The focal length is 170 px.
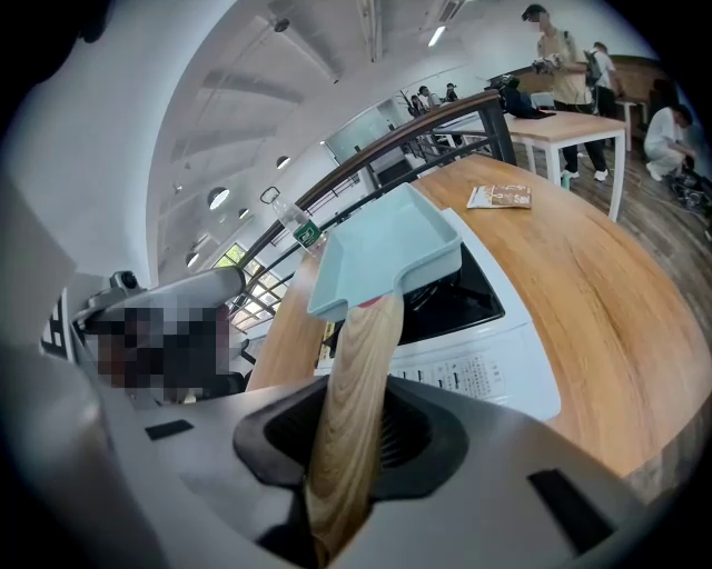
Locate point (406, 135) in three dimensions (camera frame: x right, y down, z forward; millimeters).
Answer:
(235, -718, 606)

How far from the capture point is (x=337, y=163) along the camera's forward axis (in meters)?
4.772

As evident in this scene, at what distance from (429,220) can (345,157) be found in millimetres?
6499

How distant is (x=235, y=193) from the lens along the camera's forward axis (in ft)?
13.608

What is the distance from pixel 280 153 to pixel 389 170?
3.496 m

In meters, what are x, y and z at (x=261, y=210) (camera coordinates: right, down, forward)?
(-3.300, -2.735, 5.136)

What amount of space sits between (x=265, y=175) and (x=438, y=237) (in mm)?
6253

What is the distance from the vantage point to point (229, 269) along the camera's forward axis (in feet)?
0.322

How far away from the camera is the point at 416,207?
0.205 meters

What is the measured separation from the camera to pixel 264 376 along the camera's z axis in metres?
0.429

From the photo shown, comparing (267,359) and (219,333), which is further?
(267,359)

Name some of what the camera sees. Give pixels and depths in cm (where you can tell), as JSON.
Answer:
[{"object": "stove", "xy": [490, 357], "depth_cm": 11.4}, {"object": "pan", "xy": [384, 261], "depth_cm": 18.8}, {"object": "handle", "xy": [357, 388]}]

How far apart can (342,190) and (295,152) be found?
1.947 m

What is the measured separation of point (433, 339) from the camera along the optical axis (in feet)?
0.507

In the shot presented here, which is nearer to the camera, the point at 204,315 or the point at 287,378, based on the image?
the point at 204,315

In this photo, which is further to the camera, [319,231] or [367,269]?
[319,231]

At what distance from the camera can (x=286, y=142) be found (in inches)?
150.67

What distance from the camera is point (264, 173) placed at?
4304 mm
